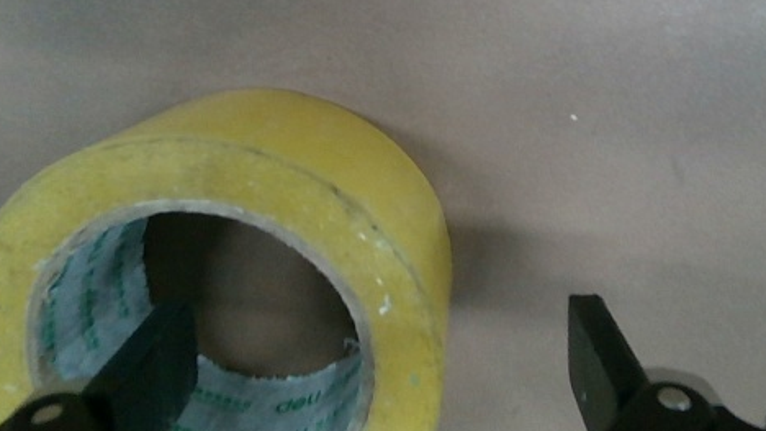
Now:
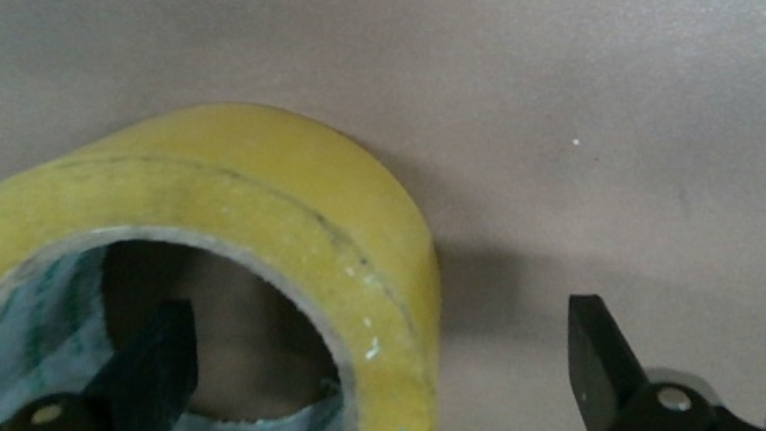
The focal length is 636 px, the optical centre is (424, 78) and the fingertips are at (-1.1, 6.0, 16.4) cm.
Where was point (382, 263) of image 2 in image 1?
[392, 230]
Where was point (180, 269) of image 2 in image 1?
[213, 237]
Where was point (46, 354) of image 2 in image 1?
[98, 316]
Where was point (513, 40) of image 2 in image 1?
[512, 23]
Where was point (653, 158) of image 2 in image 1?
[647, 131]
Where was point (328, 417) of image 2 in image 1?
[350, 372]
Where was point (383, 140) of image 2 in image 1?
[395, 119]
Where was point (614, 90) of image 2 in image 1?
[608, 69]
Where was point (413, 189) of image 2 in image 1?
[423, 164]
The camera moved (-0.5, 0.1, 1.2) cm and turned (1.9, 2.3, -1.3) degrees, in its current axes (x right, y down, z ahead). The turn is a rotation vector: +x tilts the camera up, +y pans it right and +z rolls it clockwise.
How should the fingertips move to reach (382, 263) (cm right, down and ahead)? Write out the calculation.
In image 1: (392, 230)
Lens distortion: small
Without the rotation = (392, 230) rotated by (-1.9, -2.3, 1.3) degrees = (362, 252)
Parallax in x = 362 − 382 = -20 px
Pixels from centre = 362 − 424 = -62 px
Depth = (focal length × move right − pixels from centre × move ahead) / parallax = (636 × (-0.5) − (-62) × 1.2) / (-20) = (-318 − (-74.4)) / (-20) = -243.6 / (-20) = 12.2 cm
Right of the camera = (x − centre x) × depth / focal length = (382 − 424) × 12.2 / 636 = -0.8 cm
Down from the camera = (y − centre y) × depth / focal length = (263 − 78) × 12.2 / 636 = 3.5 cm
Offset = (right, down, depth) − fingertips = (-0.8, 3.5, 12.2) − (-1.1, 6.0, 16.4) = (0.3, -2.5, -4.2) cm
If I closed now, would that point be between the fingertips? no
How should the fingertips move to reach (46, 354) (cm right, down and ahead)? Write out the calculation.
In image 1: (98, 316)
Lens distortion: small
Without the rotation = (98, 316) rotated by (-1.9, -2.3, 1.3) degrees = (55, 338)
Parallax in y = 338 − 354 = -16 px
Pixels from centre = 338 − 78 = 260 px
Depth = (focal length × move down − pixels from centre × move ahead) / parallax = (636 × 0.1 − 260 × 1.2) / (-16) = (63.6 − 312) / (-16) = -248.4 / (-16) = 15.5 cm
Right of the camera = (x − centre x) × depth / focal length = (46 − 424) × 15.5 / 636 = -9.2 cm
Down from the camera = (y − centre y) × depth / focal length = (354 − 78) × 15.5 / 636 = 6.7 cm
Offset = (right, down, depth) − fingertips = (-9.2, 6.7, 15.5) − (-1.1, 6.0, 16.4) = (-8.1, 0.7, -0.9) cm
If I closed now, would that point be between the fingertips? no
